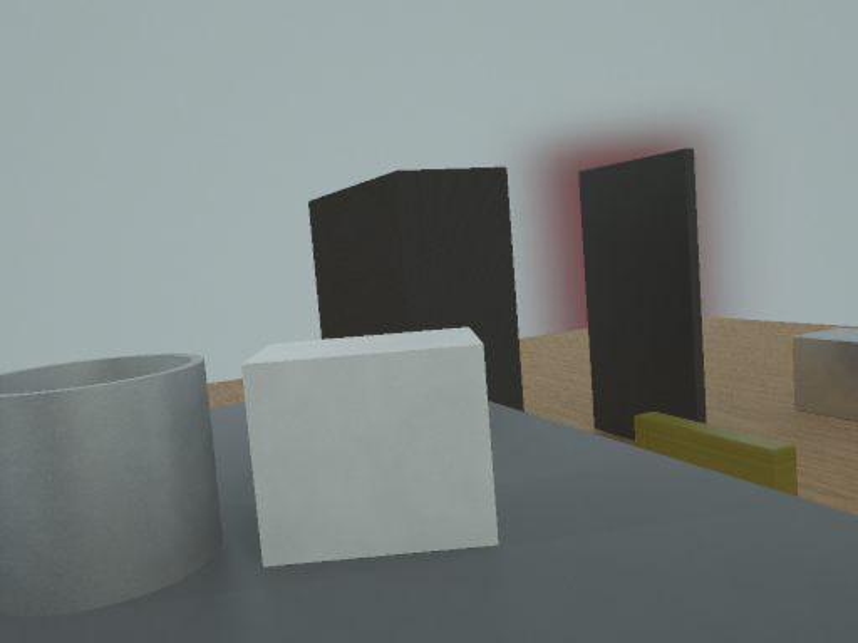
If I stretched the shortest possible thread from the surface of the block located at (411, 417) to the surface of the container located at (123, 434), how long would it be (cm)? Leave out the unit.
2

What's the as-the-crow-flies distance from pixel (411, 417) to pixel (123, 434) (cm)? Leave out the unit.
10

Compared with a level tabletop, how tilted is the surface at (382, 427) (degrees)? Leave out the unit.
90

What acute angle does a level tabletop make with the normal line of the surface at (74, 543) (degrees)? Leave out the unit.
1

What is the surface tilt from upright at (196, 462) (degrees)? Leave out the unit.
1

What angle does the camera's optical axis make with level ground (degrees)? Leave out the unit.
6

